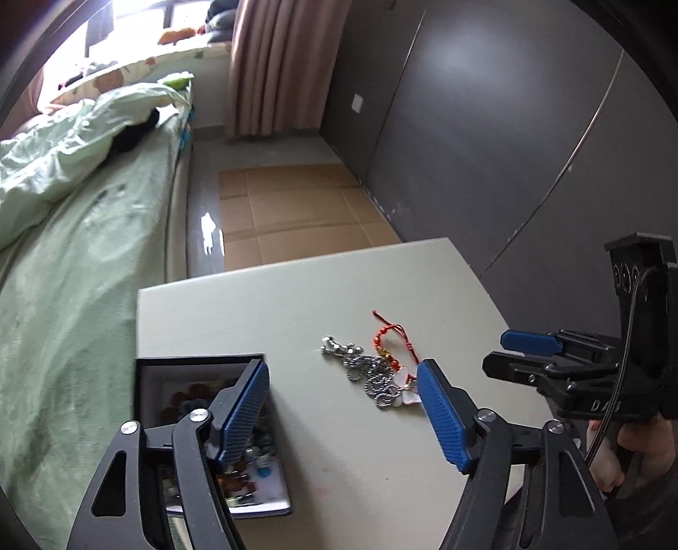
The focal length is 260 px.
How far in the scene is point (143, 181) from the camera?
13.78 inches

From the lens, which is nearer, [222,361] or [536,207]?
[222,361]

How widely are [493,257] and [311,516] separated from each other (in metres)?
0.751

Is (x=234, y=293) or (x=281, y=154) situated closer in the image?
(x=234, y=293)

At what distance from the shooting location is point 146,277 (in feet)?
0.911

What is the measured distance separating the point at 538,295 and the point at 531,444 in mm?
671

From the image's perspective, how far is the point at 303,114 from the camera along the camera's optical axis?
1310 mm

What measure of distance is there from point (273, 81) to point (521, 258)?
4.665 feet

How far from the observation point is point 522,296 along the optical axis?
59.3 centimetres

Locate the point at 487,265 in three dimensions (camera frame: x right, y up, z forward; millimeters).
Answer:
(437, 86, 689)

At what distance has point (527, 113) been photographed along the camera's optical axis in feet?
1.357

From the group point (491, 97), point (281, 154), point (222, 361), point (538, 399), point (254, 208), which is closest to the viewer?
point (222, 361)

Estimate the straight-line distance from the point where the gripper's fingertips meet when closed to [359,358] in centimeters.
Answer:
12.0

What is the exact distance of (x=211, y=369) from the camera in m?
0.177

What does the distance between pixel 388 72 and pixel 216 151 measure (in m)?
1.010

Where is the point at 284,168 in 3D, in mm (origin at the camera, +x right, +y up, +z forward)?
(-290, 642, 1205)

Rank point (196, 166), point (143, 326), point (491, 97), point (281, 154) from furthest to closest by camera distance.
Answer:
point (281, 154), point (196, 166), point (491, 97), point (143, 326)

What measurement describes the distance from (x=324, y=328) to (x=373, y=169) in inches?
41.58

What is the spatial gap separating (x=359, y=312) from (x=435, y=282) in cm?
12.2

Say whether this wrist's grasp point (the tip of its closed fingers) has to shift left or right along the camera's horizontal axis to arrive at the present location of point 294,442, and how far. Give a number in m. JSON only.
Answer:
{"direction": "left", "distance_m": 0.039}

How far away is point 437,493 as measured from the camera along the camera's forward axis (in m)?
0.183

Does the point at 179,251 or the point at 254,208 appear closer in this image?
the point at 179,251

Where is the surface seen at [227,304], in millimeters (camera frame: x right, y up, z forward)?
(-117, -11, 252)

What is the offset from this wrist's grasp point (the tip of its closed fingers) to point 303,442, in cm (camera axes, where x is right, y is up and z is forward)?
(-3.2, -9.2, 6.5)

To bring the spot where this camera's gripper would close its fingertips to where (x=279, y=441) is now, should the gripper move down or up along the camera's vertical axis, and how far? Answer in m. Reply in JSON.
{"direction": "down", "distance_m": 0.091}

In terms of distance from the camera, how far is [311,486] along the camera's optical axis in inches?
6.85

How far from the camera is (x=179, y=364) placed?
0.160m
